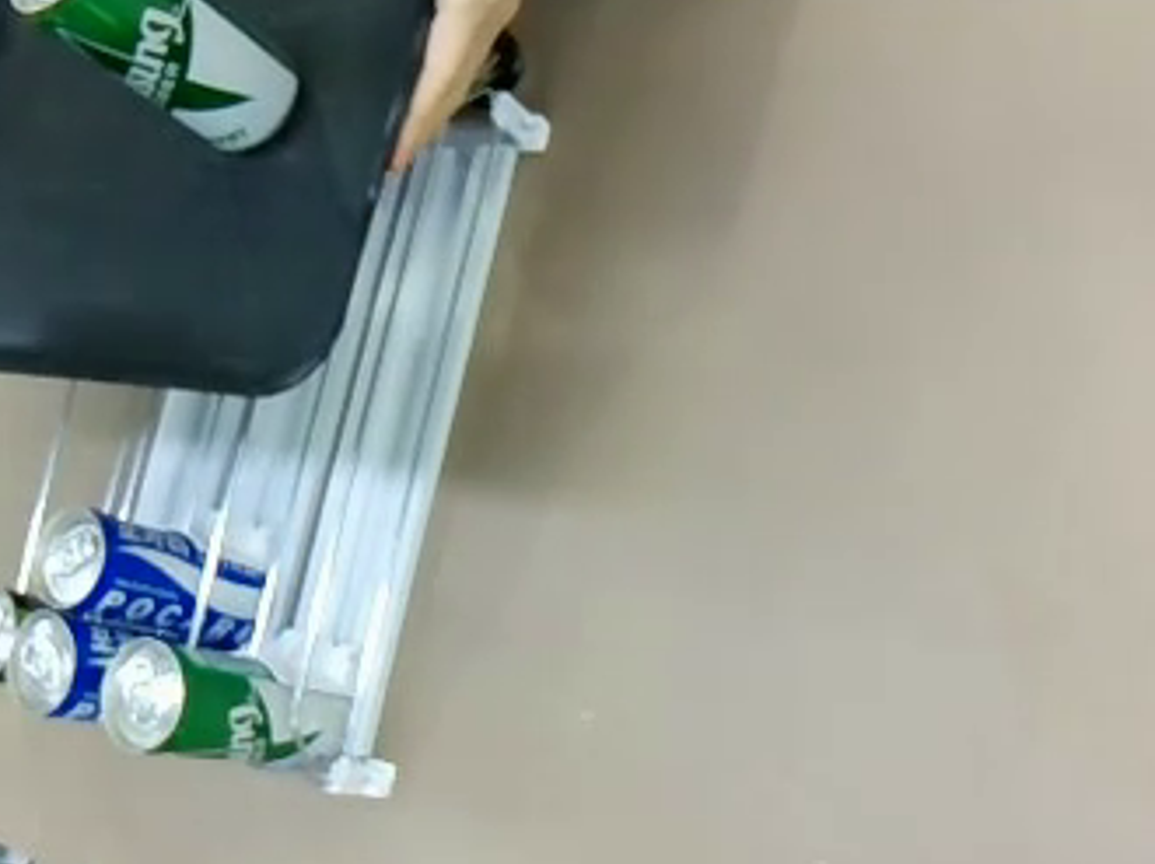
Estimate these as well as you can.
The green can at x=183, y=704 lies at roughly 548 millimeters from the camera.
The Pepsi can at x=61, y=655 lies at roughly 590 millimeters from the camera.
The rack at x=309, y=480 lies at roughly 711 millimeters from the camera.
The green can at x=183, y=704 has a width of 47 millimeters.
